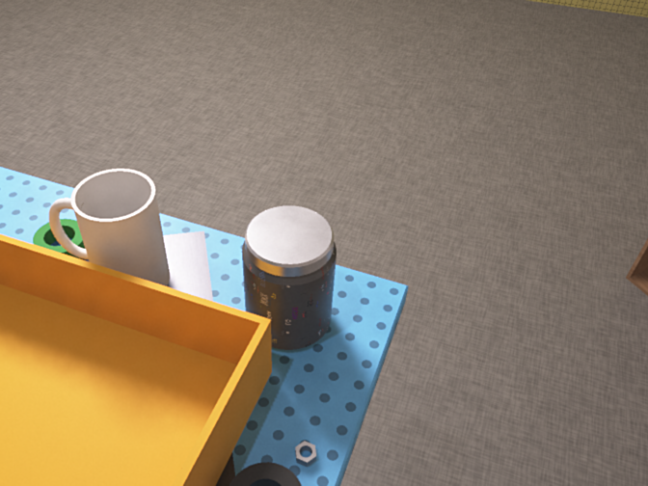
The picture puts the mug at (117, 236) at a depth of 549 mm.
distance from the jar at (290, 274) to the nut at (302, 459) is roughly 148 mm
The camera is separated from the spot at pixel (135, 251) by 569 mm.
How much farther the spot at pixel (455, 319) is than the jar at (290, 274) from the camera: 889 mm.
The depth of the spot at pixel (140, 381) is 550 mm.
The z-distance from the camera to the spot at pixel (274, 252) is 516 mm.
